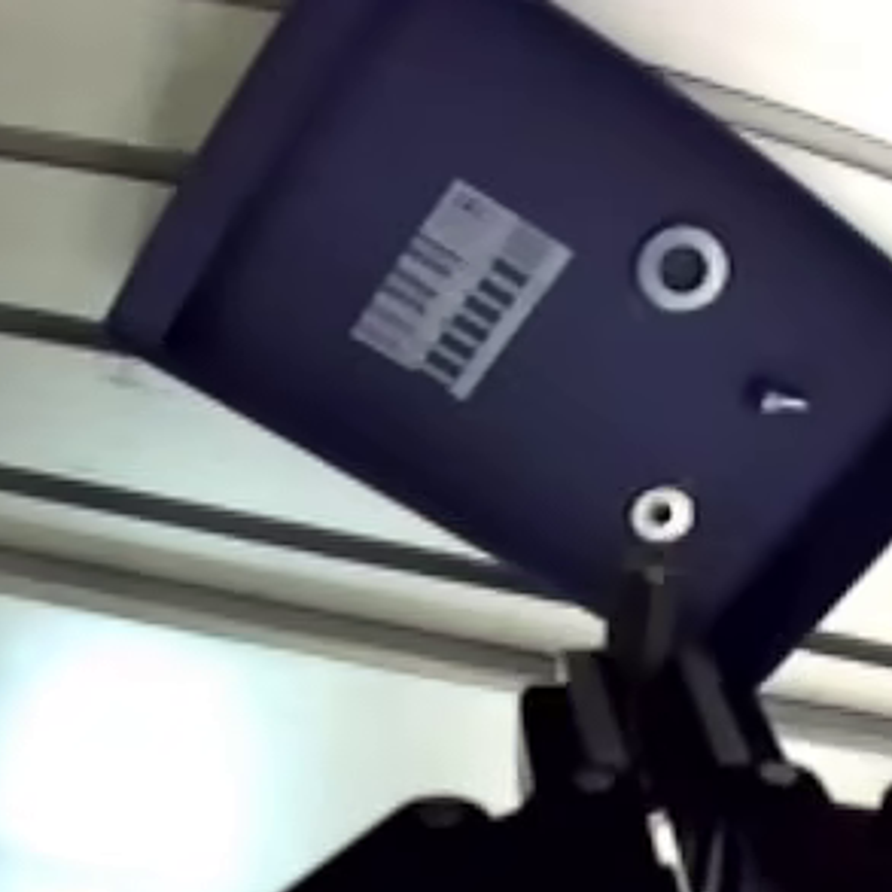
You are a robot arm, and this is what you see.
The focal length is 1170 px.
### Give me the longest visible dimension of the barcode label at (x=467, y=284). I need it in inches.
around 2.0 inches

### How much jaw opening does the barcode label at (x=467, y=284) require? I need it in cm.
3.6 centimetres, roughly.

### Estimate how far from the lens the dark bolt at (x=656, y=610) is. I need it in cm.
16.8 centimetres, roughly.

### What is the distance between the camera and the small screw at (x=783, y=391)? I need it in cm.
I'd estimate 30.8 centimetres.

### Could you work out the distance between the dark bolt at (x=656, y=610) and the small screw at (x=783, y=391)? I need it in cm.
About 16.5 centimetres apart.

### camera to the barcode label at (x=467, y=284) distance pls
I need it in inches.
Close to 11.6 inches.

